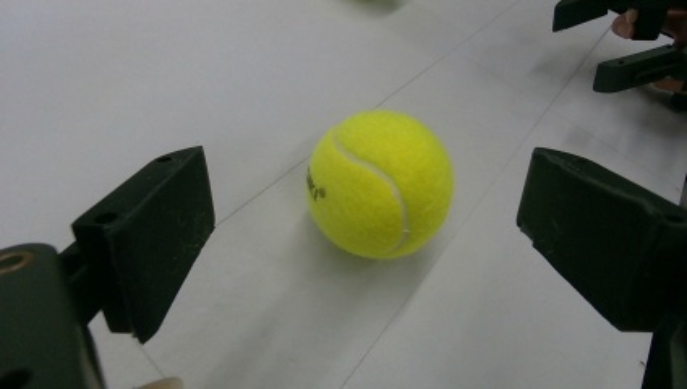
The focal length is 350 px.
the tennis ball physical width (cm) ... 6
